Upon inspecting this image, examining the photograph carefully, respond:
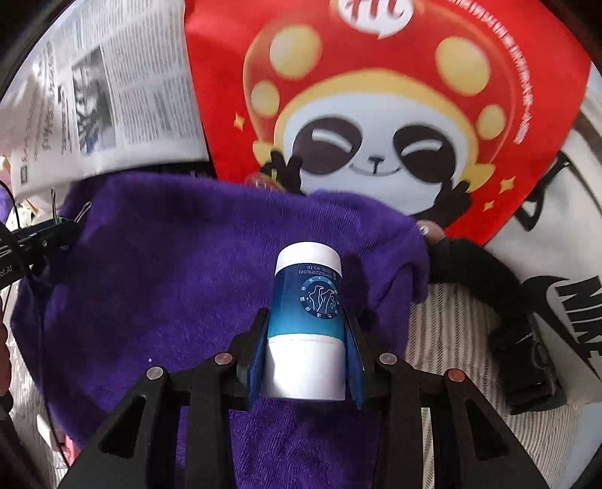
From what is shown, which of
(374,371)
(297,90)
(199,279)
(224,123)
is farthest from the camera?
(199,279)

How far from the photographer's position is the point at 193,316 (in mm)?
131

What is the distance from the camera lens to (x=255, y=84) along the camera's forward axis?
9.7cm

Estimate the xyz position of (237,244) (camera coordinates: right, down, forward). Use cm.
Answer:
(-4.7, -0.7, 15.6)

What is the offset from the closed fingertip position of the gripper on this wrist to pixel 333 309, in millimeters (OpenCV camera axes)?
(11, -13, -33)

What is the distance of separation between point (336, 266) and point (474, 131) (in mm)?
104

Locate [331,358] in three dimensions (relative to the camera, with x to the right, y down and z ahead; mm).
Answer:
(10, 41, 84)

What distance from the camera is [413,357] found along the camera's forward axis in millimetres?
127

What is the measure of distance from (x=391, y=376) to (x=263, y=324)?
5.6 centimetres

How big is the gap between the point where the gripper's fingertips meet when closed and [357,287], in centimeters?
3.4

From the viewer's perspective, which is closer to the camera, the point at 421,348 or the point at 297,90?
the point at 297,90

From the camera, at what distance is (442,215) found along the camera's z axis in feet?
0.45

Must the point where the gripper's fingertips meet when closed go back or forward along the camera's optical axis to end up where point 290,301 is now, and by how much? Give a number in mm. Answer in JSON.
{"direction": "back", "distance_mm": 33}

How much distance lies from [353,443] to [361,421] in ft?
0.04

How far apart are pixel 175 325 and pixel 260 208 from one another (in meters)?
0.10

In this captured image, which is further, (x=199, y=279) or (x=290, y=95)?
(x=199, y=279)

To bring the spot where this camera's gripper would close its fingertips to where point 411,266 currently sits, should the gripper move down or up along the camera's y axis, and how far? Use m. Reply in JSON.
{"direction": "up", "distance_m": 0.030}

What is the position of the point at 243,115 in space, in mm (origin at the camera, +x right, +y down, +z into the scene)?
(-36, -81, 114)

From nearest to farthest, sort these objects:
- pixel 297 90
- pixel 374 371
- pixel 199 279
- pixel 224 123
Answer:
pixel 374 371, pixel 297 90, pixel 224 123, pixel 199 279

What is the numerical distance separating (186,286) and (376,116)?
0.505 feet

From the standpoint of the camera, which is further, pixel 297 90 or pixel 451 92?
pixel 297 90

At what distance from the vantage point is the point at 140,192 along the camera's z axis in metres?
0.16

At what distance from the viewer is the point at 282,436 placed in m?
0.10

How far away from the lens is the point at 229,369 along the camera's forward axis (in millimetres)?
69

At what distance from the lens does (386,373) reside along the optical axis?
0.07 metres

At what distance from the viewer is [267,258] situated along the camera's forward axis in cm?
15.1

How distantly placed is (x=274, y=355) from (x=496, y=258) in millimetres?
174
